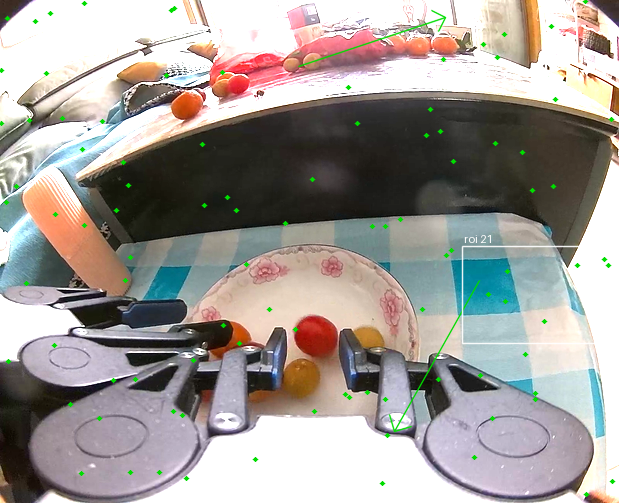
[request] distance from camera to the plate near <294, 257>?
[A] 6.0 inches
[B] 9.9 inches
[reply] B
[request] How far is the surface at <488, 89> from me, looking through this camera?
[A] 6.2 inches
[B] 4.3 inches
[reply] A
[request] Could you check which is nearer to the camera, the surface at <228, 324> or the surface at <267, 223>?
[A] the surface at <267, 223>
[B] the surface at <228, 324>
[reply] B
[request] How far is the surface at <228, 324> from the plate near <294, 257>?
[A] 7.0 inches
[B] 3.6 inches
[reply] B
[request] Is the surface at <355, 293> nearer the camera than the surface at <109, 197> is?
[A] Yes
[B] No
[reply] A
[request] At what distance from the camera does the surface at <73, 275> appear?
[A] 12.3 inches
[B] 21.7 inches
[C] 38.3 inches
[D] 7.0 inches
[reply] A
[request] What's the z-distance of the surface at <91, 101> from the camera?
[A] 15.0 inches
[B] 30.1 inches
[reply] B
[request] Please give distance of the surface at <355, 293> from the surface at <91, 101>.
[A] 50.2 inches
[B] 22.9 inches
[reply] A
